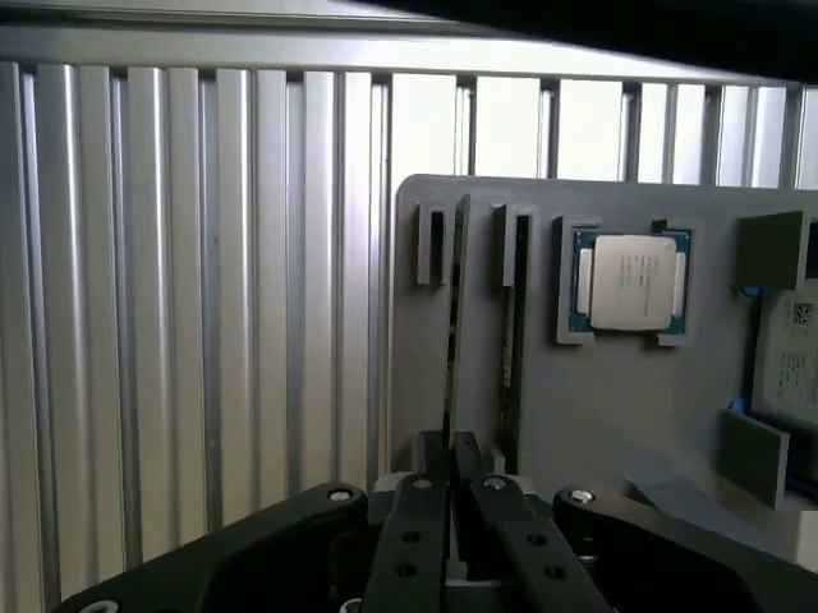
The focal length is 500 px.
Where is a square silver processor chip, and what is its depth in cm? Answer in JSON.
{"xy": [634, 267], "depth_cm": 22.2}
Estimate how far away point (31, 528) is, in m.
0.243
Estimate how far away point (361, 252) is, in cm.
24.0
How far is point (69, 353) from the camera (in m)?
0.237
